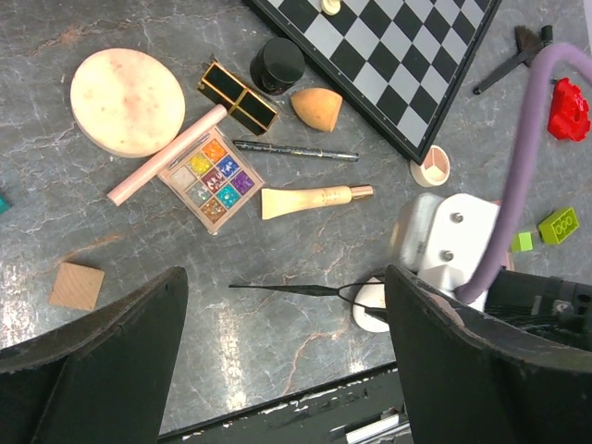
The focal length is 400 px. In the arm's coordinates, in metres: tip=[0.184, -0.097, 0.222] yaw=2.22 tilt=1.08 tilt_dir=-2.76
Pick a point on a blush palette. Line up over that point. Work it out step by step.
Blush palette: pixel (210, 176)
Where the gripper would land: (174, 275)
Error right in the picture ≈ 0.028 m
Error up in the picture ≈ 0.088 m
Picture right, in the arm's axes = (cos(yaw), sin(yaw)) = (cos(2.22), sin(2.22)) = (-0.605, 0.797)
Picture up, in the arm's axes = (-sin(yaw), cos(yaw)) = (-0.797, -0.605)
Move = error right × picture right + error up × picture up = 0.028 × (-0.605, 0.797) + 0.088 × (-0.797, -0.605) = (-0.087, -0.031) m
Goal = tip + move = (0.184, -0.097) + (-0.087, -0.031) = (0.097, -0.128) m
Distance to move = √((-0.087)² + (-0.031)²) = 0.092 m
Lined up before moving (within 0.02 m)? 0.092 ≥ 0.02, so no
